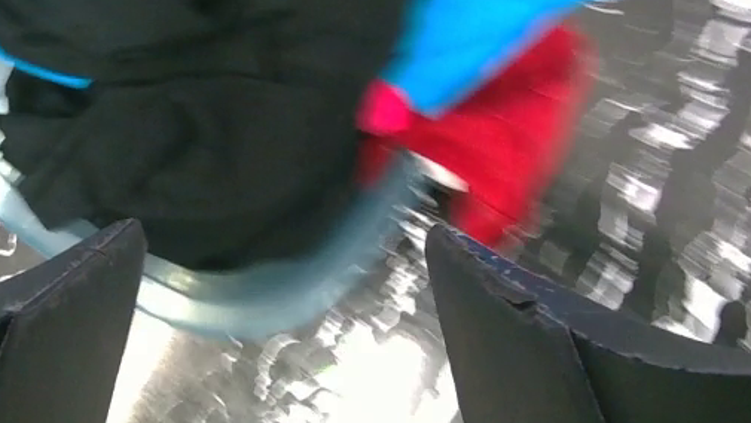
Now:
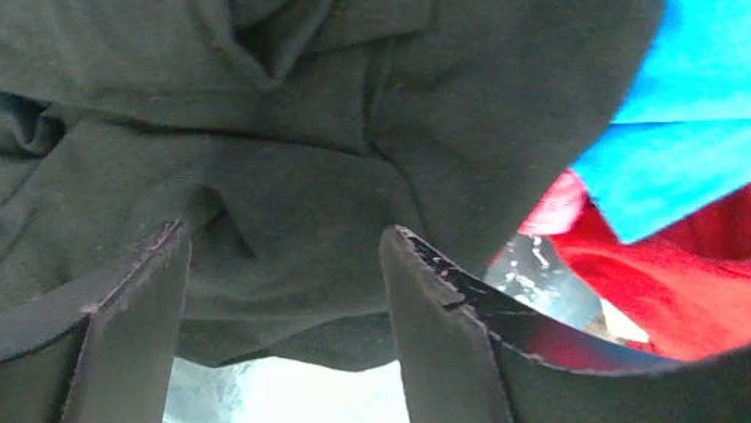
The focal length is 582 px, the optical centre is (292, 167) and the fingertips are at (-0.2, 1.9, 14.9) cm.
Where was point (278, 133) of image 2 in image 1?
[220, 70]
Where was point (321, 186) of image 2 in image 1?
[249, 104]
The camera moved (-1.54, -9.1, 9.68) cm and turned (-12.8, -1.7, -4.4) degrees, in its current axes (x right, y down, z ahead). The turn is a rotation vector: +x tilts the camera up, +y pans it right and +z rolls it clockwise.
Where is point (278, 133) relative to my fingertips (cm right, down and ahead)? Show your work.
Match in image 1: (220, 70)
Lens distortion: small
With the camera's turn undone = (220, 70) rotated by (12.8, 1.7, 4.4) degrees = (247, -76)
Shift in y = -76 - 133 = -209 px
Pixels from centre = -76 - 167 = -243 px
Depth = (focal length * move down - pixels from centre * move ahead) / shift = (582 * (-9.1) - (-243) * 9.68) / (-209) = (-5296.2 - (-2352.24)) / (-209) = -2943.96 / (-209) = 14.1 cm
Right of the camera = (x - centre x) * depth / focal length = (278 - 292) * 14.1 / 582 = -0.3 cm
Down from the camera = (y - centre y) * depth / focal length = (133 - 167) * 14.1 / 582 = -0.8 cm
From the fingertips = (right, down, depth) - fingertips = (-0.3, -0.8, 14.1) - (-0.2, 1.9, 14.9) = (-0.1, -2.7, -0.8) cm
Would closing now pinch that exact spot? no
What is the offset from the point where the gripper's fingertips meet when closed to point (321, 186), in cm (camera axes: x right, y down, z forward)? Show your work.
Match in image 1: (249, 104)
Lens distortion: small
With the camera's turn undone = (249, 104) rotated by (12.8, 1.7, 4.4) degrees = (275, -35)
Shift in y = -35 - 186 = -221 px
Pixels from centre = -35 - 167 = -202 px
Depth = (focal length * move down - pixels from centre * move ahead) / shift = (582 * (-9.1) - (-202) * 9.68) / (-221) = (-5296.2 - (-1955.36)) / (-221) = -3340.84 / (-221) = 15.1 cm
Right of the camera = (x - centre x) * depth / focal length = (321 - 292) * 15.1 / 582 = 0.8 cm
Down from the camera = (y - centre y) * depth / focal length = (186 - 167) * 15.1 / 582 = 0.5 cm
From the fingertips = (right, down, depth) - fingertips = (0.8, 0.5, 15.1) - (-0.2, 1.9, 14.9) = (1.0, -1.4, 0.2) cm
Would closing now pinch that exact spot? maybe
